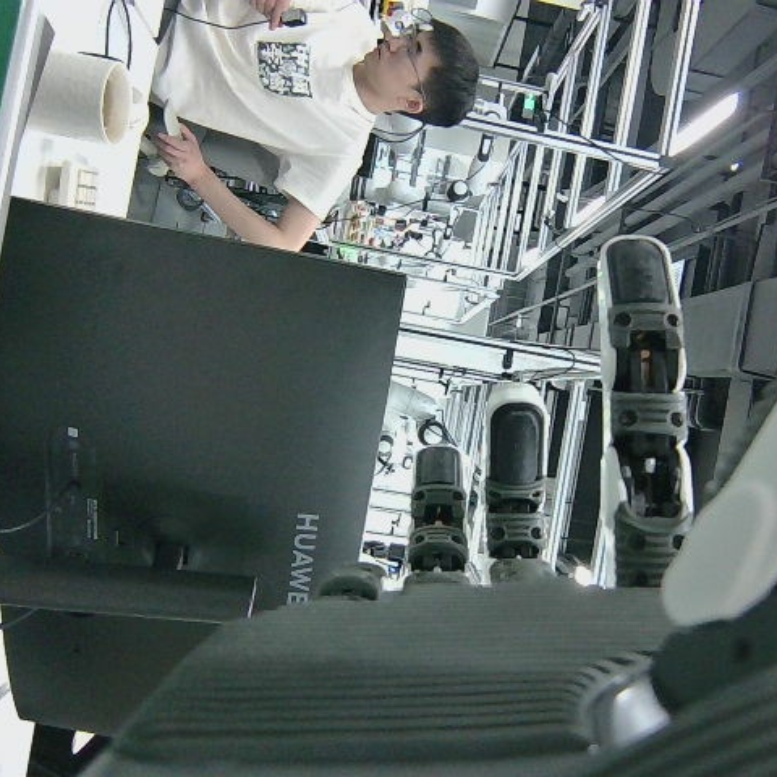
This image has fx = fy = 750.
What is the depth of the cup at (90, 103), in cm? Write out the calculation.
True size ≈ 8.5 cm
Edges: (81, 139), (102, 57)
Apparent size = √((102 − 81)² + (139 − 57)²) = 85 px
Distance = focal length × true size / apparent size = 750 × 8.5 / 85 = 75.0 cm
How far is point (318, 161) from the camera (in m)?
1.711
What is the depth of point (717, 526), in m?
0.081
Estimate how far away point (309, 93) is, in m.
1.577
